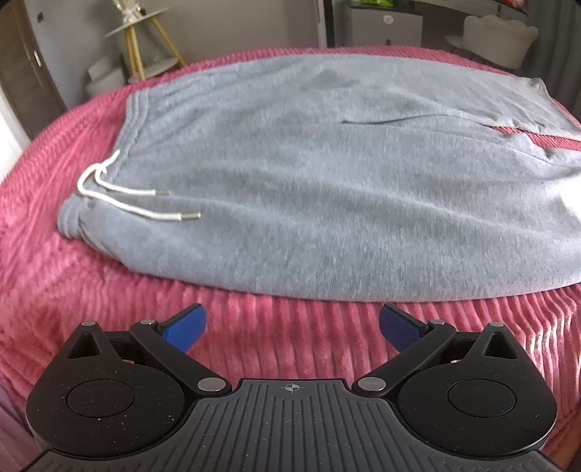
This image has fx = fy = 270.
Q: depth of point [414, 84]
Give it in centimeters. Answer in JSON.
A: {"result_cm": 35.0}
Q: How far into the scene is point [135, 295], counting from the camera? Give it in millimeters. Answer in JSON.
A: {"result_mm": 215}
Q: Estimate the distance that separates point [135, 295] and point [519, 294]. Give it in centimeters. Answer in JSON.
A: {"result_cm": 34.7}
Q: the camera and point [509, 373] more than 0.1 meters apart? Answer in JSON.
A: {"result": false}
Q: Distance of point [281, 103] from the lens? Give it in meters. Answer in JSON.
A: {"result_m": 0.309}
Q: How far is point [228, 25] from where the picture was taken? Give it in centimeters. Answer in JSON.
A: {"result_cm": 139.7}
